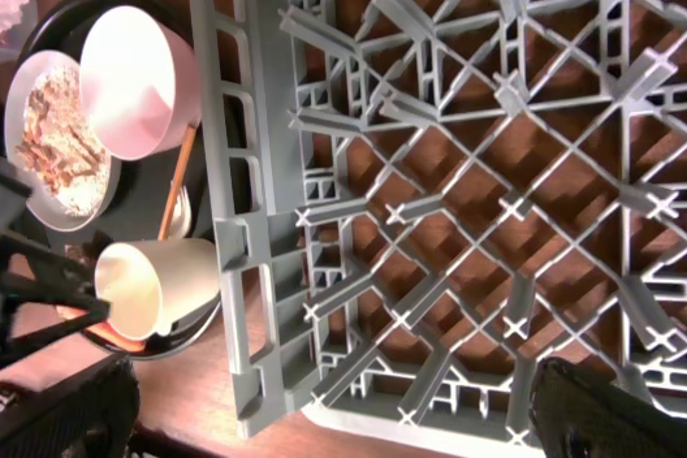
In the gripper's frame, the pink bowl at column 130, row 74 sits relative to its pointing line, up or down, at 3.5 cm up.
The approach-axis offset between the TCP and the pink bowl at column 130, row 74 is 33.4 cm.
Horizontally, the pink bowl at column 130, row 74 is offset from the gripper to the left.
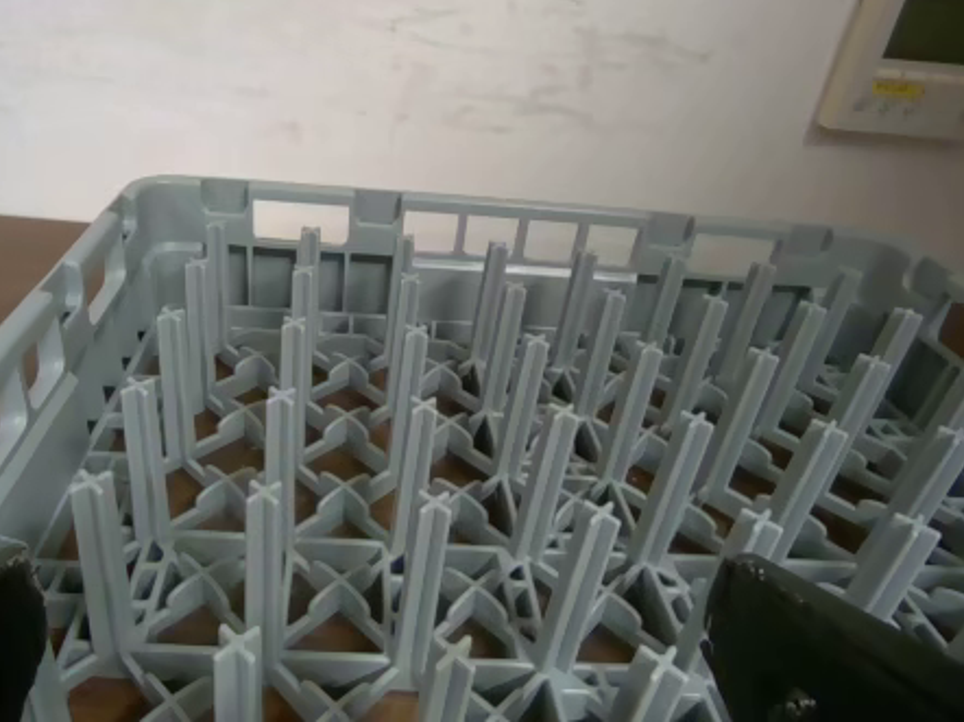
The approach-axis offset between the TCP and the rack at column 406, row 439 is 15.8 cm.
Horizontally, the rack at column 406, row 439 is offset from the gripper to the right.
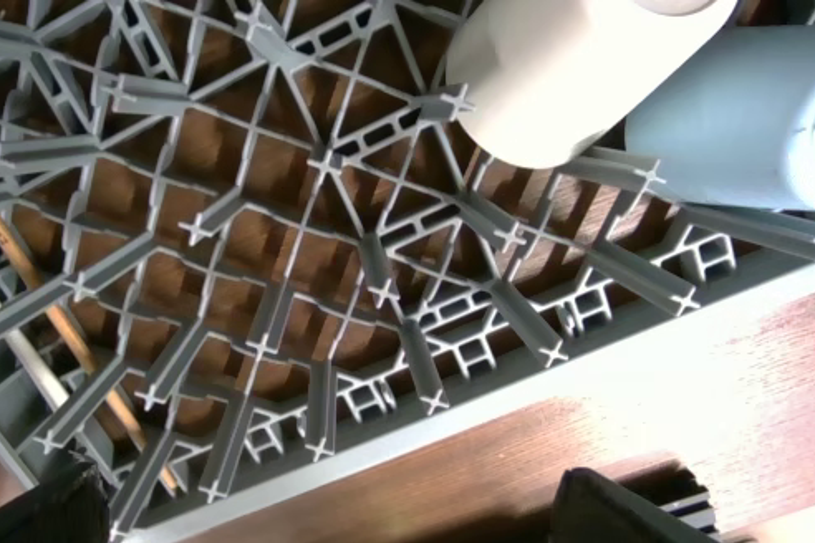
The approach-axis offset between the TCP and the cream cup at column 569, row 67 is 12.1 cm.
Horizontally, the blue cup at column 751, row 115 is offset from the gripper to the right.
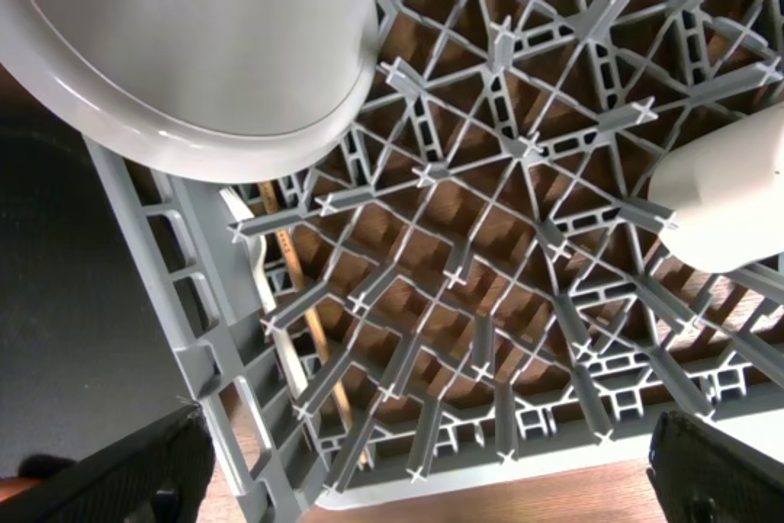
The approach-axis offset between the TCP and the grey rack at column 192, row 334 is 15.6 cm.
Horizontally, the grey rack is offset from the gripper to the left.
